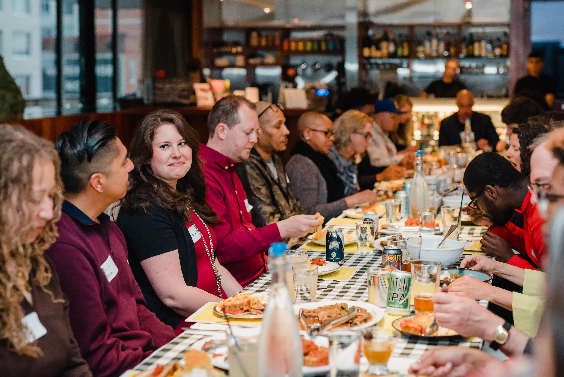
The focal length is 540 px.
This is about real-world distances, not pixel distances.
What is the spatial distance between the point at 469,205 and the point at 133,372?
191 cm

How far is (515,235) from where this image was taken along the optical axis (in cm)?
252

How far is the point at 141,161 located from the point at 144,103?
18.9 feet

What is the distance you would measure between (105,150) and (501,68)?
26.2 ft

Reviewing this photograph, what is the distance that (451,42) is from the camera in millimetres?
8547

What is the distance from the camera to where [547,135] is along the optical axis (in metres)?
1.66

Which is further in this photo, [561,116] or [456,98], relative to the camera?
[456,98]

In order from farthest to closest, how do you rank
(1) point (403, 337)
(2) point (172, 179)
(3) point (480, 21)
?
(3) point (480, 21) > (2) point (172, 179) > (1) point (403, 337)

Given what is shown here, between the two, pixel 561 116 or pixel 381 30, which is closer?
pixel 561 116

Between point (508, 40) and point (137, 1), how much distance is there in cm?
577

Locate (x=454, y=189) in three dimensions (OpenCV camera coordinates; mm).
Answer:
(1223, 9, 3812)

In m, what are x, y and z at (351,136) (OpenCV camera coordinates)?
(0.59, -0.45, 4.59)

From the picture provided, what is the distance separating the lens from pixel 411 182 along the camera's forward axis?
328 cm

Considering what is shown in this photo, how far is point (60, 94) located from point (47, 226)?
616 centimetres

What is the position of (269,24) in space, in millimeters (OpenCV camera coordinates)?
(-207, -2817, 9227)

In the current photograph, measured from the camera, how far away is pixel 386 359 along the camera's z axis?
45.2 inches

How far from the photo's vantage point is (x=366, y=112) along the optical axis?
253 inches

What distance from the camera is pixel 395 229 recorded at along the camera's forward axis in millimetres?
2783

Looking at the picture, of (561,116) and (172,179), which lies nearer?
(172,179)

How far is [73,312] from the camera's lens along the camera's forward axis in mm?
1381

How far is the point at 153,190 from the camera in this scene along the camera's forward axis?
2043 millimetres

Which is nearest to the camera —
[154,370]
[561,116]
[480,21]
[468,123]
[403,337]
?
[154,370]

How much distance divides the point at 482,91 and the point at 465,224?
6.09 meters
